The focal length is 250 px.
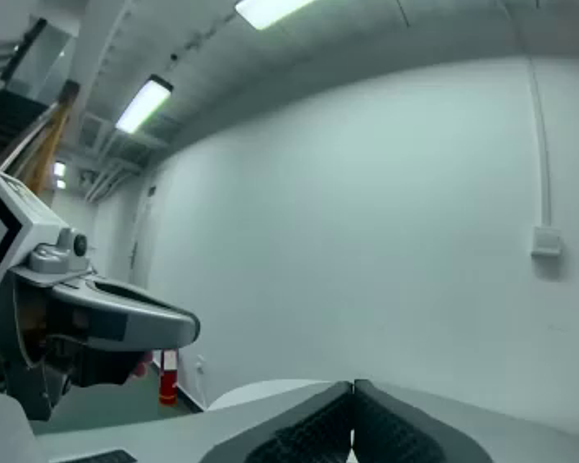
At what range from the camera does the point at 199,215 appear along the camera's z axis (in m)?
2.048

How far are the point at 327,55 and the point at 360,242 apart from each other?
1357 mm

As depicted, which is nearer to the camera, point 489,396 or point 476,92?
point 489,396

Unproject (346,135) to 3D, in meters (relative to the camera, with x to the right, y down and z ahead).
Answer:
(0.272, -0.489, 1.202)

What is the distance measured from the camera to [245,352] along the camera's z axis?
133.2 centimetres

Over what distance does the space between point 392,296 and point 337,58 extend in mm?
1498

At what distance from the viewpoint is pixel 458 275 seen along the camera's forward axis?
2.313ft

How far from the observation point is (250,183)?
5.426ft

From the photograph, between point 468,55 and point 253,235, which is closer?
point 468,55

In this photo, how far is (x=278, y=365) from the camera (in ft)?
3.770

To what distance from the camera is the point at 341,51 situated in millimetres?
1439

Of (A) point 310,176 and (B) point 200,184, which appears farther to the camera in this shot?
(B) point 200,184

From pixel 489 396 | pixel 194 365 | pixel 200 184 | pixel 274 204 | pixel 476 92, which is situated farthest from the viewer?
pixel 200 184

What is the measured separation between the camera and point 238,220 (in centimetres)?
163.8

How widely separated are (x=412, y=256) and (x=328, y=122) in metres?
0.881

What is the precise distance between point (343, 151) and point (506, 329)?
103.2 centimetres

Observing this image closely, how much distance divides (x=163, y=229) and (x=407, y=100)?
248.7cm

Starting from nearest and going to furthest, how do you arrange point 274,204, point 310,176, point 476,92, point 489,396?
point 489,396, point 476,92, point 310,176, point 274,204

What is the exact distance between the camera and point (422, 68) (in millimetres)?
1008

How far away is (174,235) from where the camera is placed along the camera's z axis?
2.327 metres

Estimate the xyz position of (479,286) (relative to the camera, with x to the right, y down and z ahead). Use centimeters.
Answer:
(61.7, 17.4, 64.6)

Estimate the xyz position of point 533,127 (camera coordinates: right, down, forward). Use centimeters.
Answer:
(86.8, -43.0, 61.6)

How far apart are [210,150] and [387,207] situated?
1.792 metres
